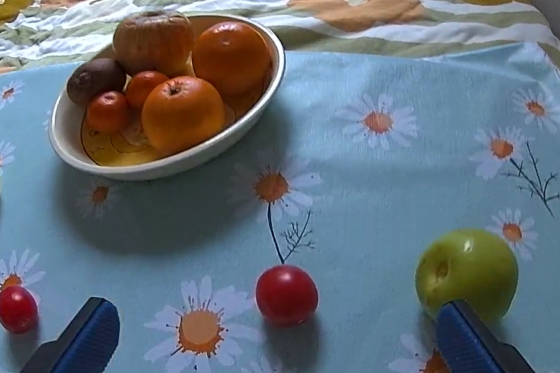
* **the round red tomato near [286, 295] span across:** 3.1 centimetres
